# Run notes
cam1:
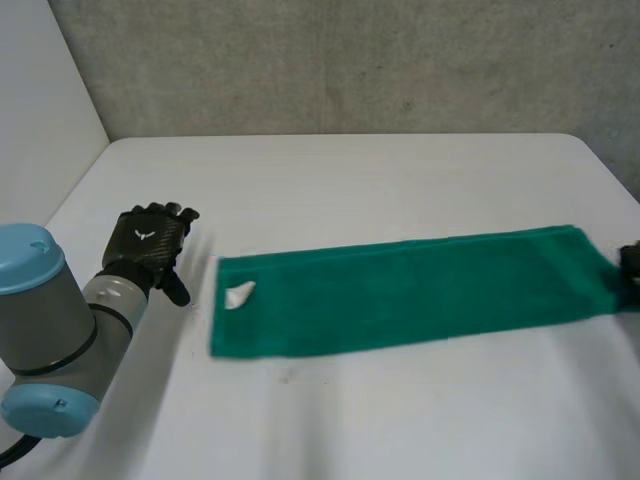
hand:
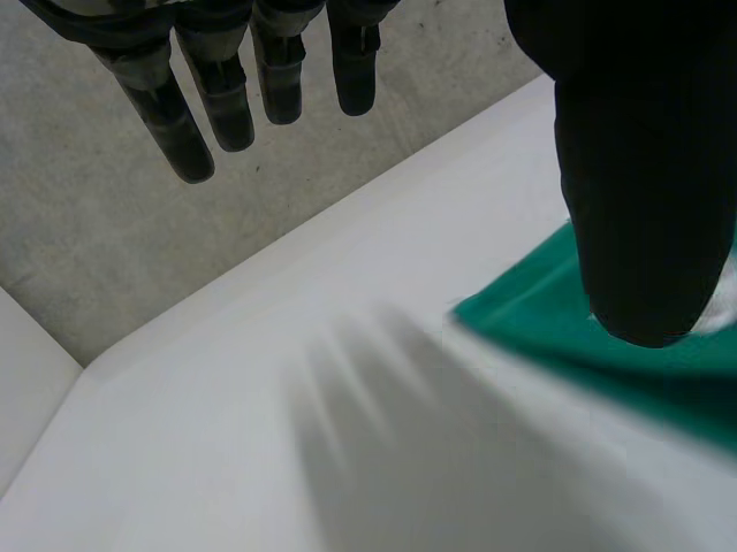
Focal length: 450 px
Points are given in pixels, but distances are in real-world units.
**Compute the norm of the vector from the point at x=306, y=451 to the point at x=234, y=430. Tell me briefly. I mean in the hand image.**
roughly 7.2 centimetres

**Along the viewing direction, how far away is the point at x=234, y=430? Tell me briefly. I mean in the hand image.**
Close to 28.4 centimetres.

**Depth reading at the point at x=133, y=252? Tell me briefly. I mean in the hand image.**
Looks like 61.6 centimetres.

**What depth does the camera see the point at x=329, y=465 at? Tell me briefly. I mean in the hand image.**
About 21.8 centimetres.

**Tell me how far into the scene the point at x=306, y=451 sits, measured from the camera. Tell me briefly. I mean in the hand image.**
About 23.5 centimetres.

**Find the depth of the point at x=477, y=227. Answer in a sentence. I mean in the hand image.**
Its depth is about 36.8 centimetres.

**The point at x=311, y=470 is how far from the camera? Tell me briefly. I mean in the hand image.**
Looks like 22.1 centimetres.

